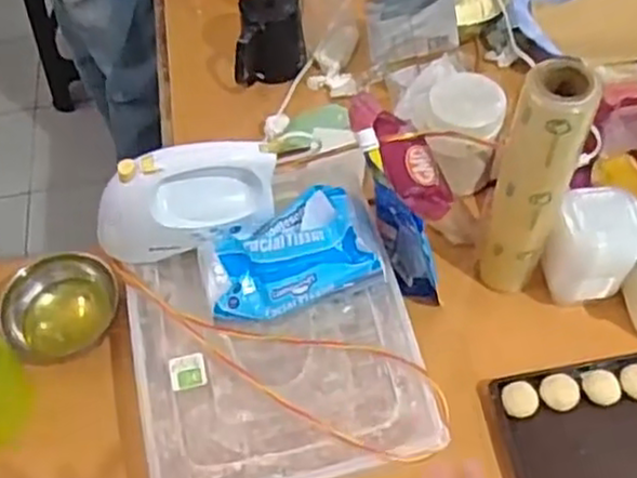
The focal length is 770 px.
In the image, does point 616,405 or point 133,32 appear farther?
point 133,32

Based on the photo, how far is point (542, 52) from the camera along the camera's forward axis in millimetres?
1041

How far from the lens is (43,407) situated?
0.829 m

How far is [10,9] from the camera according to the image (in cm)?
240.4

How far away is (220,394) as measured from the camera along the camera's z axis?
768mm

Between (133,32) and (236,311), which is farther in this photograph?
(133,32)

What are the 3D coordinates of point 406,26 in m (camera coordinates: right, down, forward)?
(0.111, -0.270, 0.978)

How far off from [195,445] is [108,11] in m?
0.885

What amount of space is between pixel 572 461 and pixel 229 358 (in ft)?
1.180

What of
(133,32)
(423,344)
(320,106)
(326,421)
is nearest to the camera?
(326,421)

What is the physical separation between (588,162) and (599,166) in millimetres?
24

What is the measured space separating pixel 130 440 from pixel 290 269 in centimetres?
25.4

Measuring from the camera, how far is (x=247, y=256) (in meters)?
0.775

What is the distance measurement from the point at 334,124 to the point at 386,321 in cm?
34.4

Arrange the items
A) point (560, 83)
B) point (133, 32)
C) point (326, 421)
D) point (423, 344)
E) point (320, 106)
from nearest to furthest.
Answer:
1. point (560, 83)
2. point (326, 421)
3. point (423, 344)
4. point (320, 106)
5. point (133, 32)

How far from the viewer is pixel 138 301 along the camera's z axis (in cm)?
83.2

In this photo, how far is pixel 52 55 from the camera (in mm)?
1917

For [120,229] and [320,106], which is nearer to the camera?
[120,229]

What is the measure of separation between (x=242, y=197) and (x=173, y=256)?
107mm

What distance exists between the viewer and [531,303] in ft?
2.974

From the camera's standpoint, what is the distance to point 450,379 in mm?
828

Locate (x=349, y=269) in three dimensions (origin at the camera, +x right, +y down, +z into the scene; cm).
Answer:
(3.2, 3.1, 78.1)

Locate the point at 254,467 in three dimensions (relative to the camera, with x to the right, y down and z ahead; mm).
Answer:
(-60, 215, 724)
